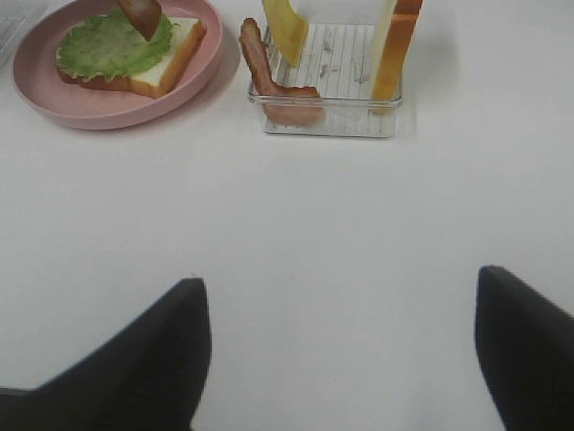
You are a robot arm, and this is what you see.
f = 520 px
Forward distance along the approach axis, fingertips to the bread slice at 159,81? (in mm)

Looks like 396 millimeters.

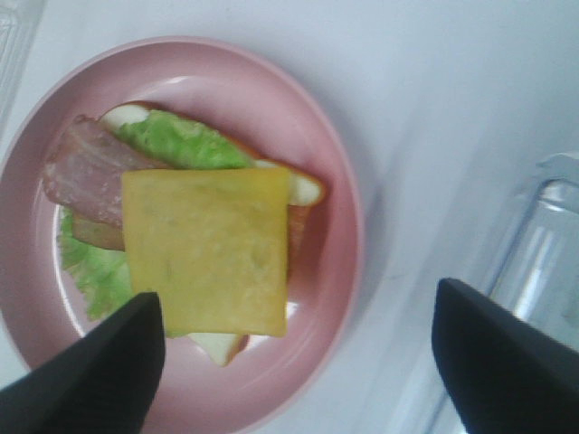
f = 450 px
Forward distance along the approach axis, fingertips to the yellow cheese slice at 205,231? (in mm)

Looks like 98 millimeters.

